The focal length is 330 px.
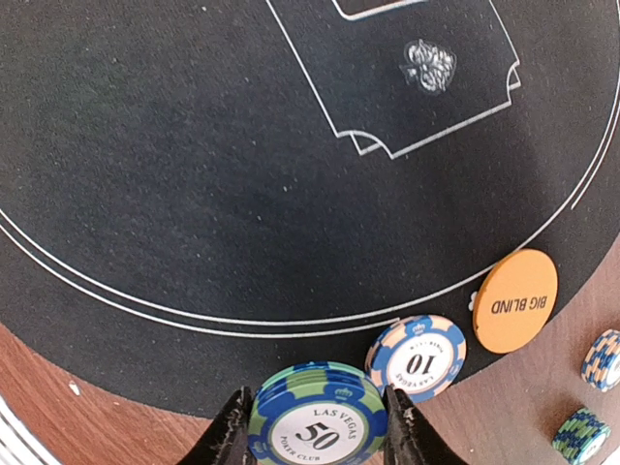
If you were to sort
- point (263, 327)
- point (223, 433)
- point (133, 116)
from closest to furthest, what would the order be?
point (223, 433), point (133, 116), point (263, 327)

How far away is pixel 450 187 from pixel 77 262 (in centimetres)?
14.1

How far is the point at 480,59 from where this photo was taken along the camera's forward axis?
0.10 meters

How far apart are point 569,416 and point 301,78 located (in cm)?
27.1

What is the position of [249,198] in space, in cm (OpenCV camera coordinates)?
(-2.1, -1.0, 10.4)

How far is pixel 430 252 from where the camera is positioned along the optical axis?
0.12 meters

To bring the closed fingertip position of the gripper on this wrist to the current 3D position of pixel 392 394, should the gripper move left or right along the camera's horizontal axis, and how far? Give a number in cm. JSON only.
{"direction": "right", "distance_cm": 2.1}

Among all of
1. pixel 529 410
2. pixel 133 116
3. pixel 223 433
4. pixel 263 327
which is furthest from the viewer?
pixel 529 410

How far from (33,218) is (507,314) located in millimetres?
197

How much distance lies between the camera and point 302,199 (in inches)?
4.17

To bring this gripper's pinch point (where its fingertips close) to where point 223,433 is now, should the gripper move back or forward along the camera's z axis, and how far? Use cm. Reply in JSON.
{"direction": "back", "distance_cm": 2.6}

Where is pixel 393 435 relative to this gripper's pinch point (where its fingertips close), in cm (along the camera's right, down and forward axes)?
(2.0, 0.2, -1.5)

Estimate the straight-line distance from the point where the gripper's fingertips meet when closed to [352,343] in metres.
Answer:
0.03

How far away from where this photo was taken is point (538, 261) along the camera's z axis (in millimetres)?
120

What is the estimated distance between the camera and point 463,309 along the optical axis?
0.12m

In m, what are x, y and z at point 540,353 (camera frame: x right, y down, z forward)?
(0.121, 0.066, 0.140)

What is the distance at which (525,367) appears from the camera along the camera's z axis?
140 millimetres

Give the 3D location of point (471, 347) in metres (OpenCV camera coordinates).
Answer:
(0.069, 0.051, 0.127)

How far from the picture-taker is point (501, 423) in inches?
5.82

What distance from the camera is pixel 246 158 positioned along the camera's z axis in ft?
0.33

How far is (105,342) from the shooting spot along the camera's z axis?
107 mm

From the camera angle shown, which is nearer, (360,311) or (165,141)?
(165,141)

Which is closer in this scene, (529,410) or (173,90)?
(173,90)

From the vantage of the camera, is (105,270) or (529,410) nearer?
(105,270)

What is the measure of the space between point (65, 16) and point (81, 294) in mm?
107

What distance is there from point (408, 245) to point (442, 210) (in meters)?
0.02

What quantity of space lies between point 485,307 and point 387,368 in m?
0.05
